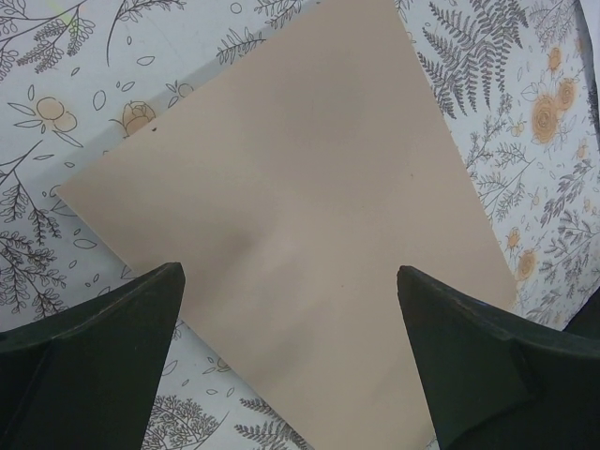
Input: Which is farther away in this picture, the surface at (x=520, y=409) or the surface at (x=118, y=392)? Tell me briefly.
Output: The surface at (x=118, y=392), I'd say.
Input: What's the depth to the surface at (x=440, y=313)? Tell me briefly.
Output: Somewhere near 10.7 cm.
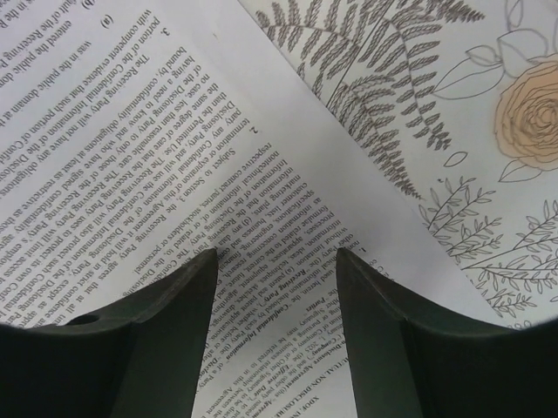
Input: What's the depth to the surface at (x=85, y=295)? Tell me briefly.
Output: Somewhere near 16.5 cm.
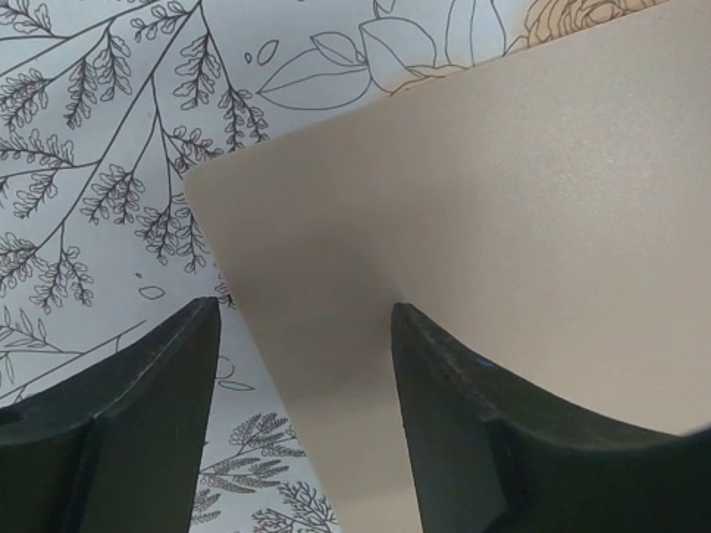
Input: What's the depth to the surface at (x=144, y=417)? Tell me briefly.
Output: Somewhere near 8.3 cm.
